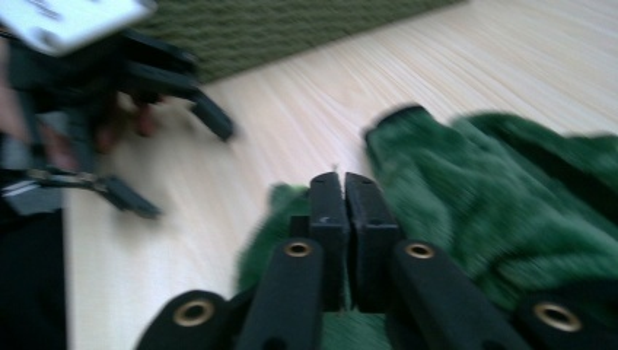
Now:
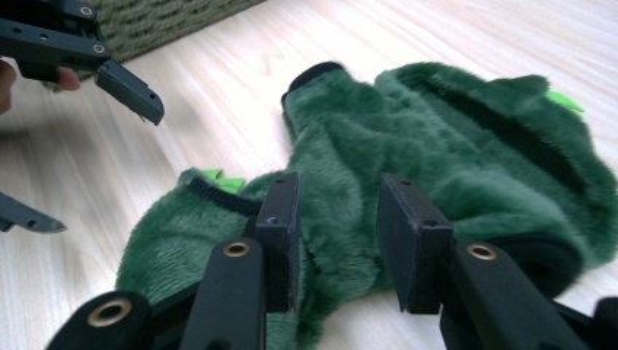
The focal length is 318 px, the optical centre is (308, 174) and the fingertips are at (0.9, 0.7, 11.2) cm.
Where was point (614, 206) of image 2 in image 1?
out of view
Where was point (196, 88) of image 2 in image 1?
[282, 111]
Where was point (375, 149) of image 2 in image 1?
[467, 183]
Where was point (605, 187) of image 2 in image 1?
out of view
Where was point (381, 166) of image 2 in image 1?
[472, 199]
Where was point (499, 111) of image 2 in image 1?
[575, 165]
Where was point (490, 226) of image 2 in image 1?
[588, 267]
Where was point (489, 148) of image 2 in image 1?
[561, 196]
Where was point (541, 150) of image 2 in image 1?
[616, 206]
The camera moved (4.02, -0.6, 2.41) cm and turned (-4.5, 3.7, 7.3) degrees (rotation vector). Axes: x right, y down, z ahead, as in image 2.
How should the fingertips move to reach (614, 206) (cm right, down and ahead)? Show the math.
In image 1: out of view, so can't triangulate
Depth ≈ 15.0 cm
Right of the camera ≈ 14.6 cm
Down from the camera ≈ 1.5 cm
Offset = (right, down, depth) - fingertips = (14.6, 1.5, 15.0) - (0.9, 0.7, 11.2) = (13.7, 0.8, 3.8) cm
Would the fingertips close on that exact spot? no
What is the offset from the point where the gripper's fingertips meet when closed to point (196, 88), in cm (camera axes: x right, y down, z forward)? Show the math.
In image 1: (282, 111)
Lens distortion: small
Corrected for the turn = (282, 111) rotated by (4.5, -3.7, -7.3) degrees = (251, 89)
Shift in x = 251 - 196 = 55 px
Pixels from centre = 251 - 308 = -57 px
Depth = (focal length · move right - pixels from centre · move ahead) / shift = (318 · 4.02 - (-57) · 2.41) / 55 = (1278.36 - (-137.37)) / 55 = 1415.73 / 55 = 25.7 cm
Right of the camera ≈ -9.2 cm
Down from the camera ≈ -7.1 cm
Offset = (right, down, depth) - fingertips = (-9.2, -7.1, 25.7) - (0.9, 0.7, 11.2) = (-10.1, -7.8, 14.5) cm
Would the fingertips close on that exact spot? no
